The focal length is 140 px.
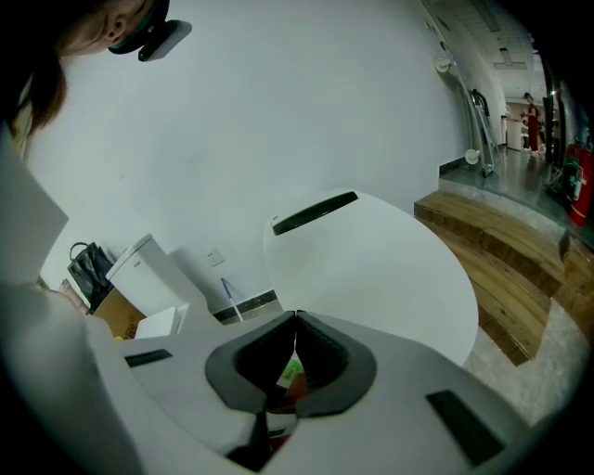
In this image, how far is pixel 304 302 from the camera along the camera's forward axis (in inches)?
9.48

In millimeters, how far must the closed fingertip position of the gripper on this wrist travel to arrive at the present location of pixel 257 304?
843

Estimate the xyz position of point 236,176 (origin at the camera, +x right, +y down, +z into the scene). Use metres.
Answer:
(-0.253, -0.263, 0.519)

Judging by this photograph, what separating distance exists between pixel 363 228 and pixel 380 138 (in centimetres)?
61.0

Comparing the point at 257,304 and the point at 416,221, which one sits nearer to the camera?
the point at 416,221

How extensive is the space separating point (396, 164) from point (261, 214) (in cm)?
79.6

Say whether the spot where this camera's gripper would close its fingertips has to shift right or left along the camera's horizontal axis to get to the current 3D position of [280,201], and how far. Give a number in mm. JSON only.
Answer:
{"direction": "left", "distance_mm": 68}

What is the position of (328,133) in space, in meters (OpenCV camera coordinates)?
(0.133, -0.472, 0.520)

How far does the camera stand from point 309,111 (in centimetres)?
46.7

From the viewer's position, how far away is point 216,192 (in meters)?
0.525

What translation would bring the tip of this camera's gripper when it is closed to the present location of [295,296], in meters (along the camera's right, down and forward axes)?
(0.003, 0.054, 0.151)

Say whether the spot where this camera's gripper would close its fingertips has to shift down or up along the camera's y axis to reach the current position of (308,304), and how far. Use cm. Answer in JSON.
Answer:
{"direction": "down", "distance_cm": 6.1}

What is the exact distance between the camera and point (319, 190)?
2.035 ft

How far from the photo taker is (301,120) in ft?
1.564

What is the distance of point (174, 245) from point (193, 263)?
133 mm

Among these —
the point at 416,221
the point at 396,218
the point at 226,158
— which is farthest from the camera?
the point at 226,158

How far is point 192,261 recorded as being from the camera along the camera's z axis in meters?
0.617

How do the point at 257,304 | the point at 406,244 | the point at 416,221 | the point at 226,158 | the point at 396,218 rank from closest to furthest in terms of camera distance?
the point at 406,244 < the point at 416,221 < the point at 396,218 < the point at 226,158 < the point at 257,304

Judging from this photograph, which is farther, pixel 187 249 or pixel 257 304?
pixel 257 304

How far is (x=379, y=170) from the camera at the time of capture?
639 millimetres

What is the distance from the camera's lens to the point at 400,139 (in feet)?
1.919

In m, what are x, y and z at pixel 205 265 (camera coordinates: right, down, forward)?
(-0.477, 0.131, 0.644)

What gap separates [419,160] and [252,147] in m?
0.988

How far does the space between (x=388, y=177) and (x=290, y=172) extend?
55.6cm

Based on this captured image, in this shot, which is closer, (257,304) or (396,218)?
(396,218)

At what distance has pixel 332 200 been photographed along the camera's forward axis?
1.413ft

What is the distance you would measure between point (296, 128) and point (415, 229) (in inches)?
22.19
